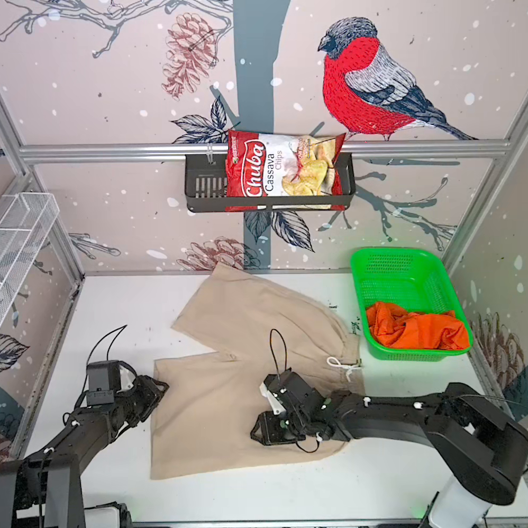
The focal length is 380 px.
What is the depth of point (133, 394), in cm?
79.7
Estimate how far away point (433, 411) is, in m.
0.507
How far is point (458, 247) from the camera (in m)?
1.163
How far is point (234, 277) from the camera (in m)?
1.231
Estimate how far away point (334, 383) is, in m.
0.947
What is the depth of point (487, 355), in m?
1.069
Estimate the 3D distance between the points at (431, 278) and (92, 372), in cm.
96.8
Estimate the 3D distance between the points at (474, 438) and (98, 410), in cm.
57.9
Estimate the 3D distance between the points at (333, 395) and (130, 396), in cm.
40.7
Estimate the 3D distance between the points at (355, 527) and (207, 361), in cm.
50.6
